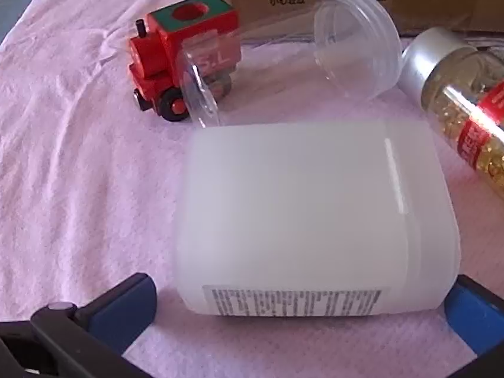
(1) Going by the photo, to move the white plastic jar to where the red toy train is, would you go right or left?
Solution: left
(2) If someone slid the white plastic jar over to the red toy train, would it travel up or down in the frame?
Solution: up
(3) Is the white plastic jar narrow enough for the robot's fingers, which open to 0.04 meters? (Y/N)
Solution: N
